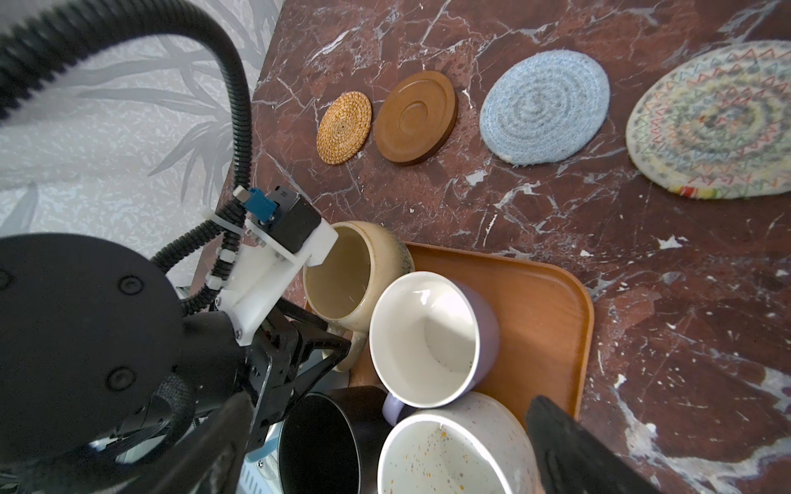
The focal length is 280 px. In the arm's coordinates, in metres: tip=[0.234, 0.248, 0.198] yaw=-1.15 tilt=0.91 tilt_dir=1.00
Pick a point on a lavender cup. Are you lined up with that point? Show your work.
Lavender cup: at (428, 337)
Going straight down, the gripper lands at: (481, 367)
Error right in the picture: about -0.062 m
Error up in the picture: about 0.015 m
Picture right, in the arm's axes = (cos(yaw), sin(yaw)) = (cos(-1.15), sin(-1.15)) = (0.408, -0.913)
Picture up, in the arm's axes = (-sin(yaw), cos(yaw)) = (0.913, 0.408)
Move = error right * picture right + error up * picture up = -0.062 * (0.408, -0.913) + 0.015 * (0.913, 0.408) = (-0.012, 0.063) m
Goal = tip + move = (0.234, 0.248) + (-0.012, 0.063) = (0.222, 0.311) m
Distance to move = sqrt((-0.012)^2 + 0.063^2) = 0.064 m
Lined up (within 0.02 m)? 0.064 >= 0.02, so no
